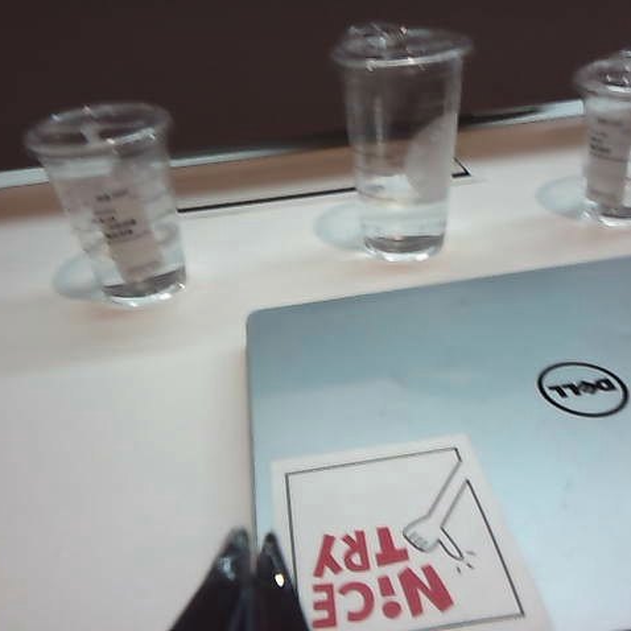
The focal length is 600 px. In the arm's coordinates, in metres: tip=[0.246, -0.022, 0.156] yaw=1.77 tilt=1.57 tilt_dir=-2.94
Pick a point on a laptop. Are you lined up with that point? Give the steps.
Laptop: at (515, 434)
Where the gripper would land, going straight down: below the picture
Offset right in the picture ≈ 0.086 m
Offset up in the picture ≈ 0.150 m
Picture right, in the arm's axes = (cos(yaw), sin(yaw)) = (cos(1.77), sin(1.77)) = (-0.198, 0.980)
Picture up, in the arm's axes = (-sin(yaw), cos(yaw)) = (-0.980, -0.198)
Move = offset right * picture right + offset up * picture up = 0.086 * (-0.198, 0.980) + 0.150 * (-0.980, -0.198) = (-0.164, 0.055) m
Target = tip + move = (0.246, -0.022) + (-0.164, 0.055) = (0.082, 0.033) m
Length of the move = sqrt((-0.164)^2 + 0.055^2) = 0.173 m
Lined up (within 0.02 m)? 0.173 >= 0.02, so no
